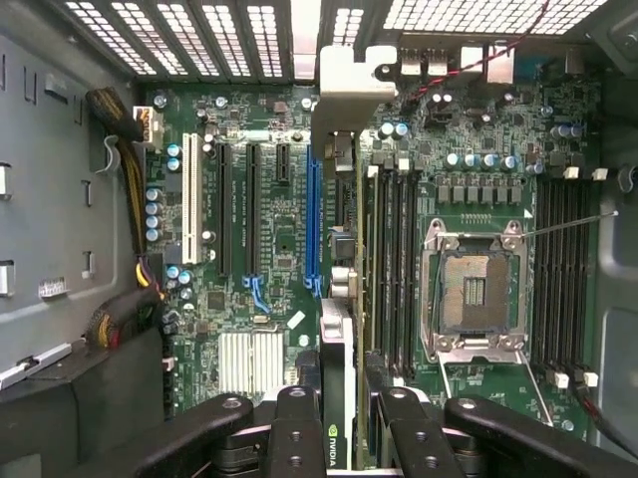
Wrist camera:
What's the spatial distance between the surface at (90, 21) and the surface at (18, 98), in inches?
2.2 in
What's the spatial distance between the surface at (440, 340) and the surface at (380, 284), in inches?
2.3 in
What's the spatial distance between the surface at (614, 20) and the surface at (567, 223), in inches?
4.8 in
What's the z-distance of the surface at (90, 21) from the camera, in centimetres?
18.7 cm
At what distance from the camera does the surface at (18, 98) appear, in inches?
6.3 in
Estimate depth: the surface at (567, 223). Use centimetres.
26.6 cm
